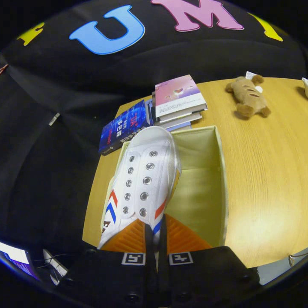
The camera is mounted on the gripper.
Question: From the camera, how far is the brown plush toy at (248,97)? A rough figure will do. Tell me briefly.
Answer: The depth is 339 millimetres.

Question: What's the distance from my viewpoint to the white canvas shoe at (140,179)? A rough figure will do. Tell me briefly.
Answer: Somewhere near 146 millimetres.

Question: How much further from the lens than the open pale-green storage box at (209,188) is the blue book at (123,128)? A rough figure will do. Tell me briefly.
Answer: 202 millimetres.

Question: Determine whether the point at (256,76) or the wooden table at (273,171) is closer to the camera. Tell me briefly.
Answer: The wooden table at (273,171) sits closer.

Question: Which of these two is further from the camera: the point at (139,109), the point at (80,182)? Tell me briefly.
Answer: The point at (80,182), I'd say.

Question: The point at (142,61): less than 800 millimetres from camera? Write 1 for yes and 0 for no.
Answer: 1

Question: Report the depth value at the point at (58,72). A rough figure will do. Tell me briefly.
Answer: The camera is 525 millimetres from the point at (58,72).

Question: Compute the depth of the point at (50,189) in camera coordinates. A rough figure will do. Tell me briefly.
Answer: Depth: 615 millimetres.

